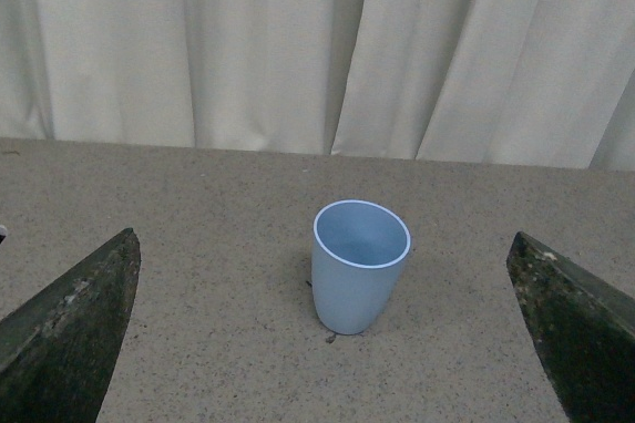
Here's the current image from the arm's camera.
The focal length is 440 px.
From the end effector fingertips to the blue cup it is 0.234 m.
